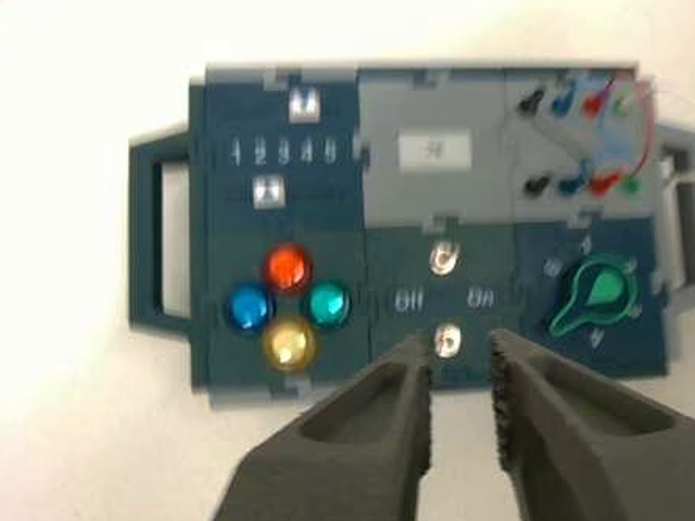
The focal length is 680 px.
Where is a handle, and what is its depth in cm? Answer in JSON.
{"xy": [165, 150], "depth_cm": 43.0}
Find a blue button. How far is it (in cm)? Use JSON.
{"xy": [248, 299], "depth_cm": 41.6}
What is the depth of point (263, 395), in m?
0.419
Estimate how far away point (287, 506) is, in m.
0.074
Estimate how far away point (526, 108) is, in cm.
46.6
